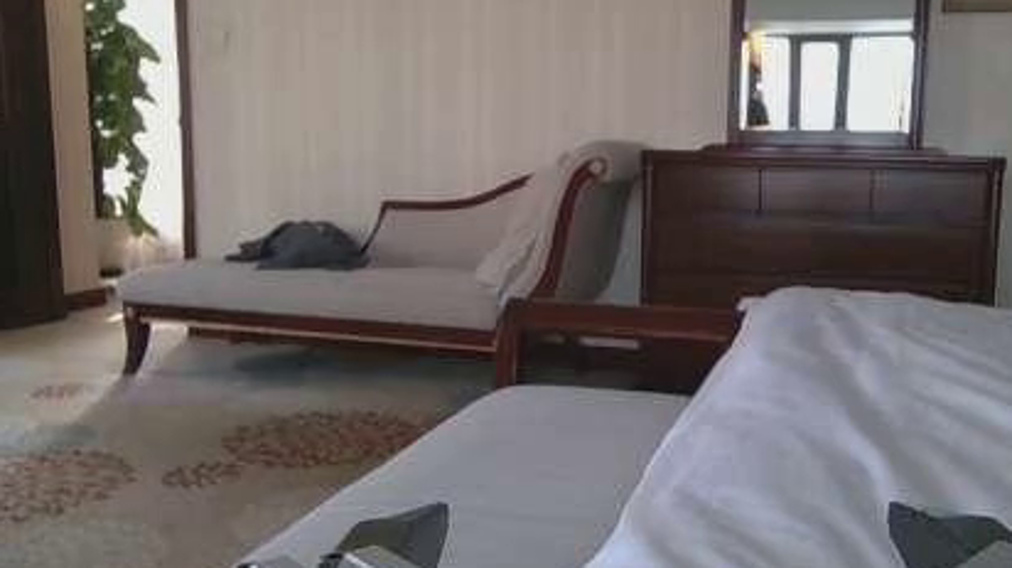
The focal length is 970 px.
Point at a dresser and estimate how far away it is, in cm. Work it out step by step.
Location: (743, 220)
Opposite edges: (645, 226), (999, 232)
Span in the image = √((999 − 645)² + (232 − 226)²) = 354 px
True span ≈ 112.4 cm
Distance from the camera = focal length × true span / span in the image = 970 × 112.4 / 354 = 308.0 cm
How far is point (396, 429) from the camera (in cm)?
292.3
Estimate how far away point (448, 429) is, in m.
1.489
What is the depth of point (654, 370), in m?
3.327
